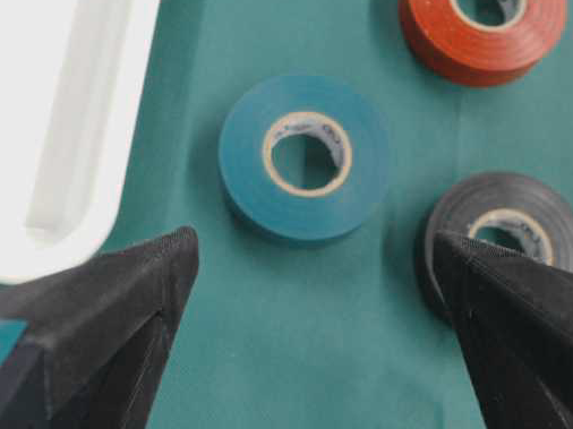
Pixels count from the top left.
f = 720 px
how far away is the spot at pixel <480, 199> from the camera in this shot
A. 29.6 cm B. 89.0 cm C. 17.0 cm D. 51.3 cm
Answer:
A.
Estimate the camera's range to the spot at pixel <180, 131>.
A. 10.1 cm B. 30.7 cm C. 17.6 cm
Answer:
B.
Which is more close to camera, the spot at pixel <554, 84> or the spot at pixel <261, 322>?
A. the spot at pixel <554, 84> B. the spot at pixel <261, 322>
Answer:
B.
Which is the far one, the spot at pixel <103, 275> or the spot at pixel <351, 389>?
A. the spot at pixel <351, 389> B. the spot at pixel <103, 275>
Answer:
A.
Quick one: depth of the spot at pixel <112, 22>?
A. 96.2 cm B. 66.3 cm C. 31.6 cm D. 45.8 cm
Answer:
C.
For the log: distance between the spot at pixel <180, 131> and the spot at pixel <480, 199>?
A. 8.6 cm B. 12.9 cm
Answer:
B.
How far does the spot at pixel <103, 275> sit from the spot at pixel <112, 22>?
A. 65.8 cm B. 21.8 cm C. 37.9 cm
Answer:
B.
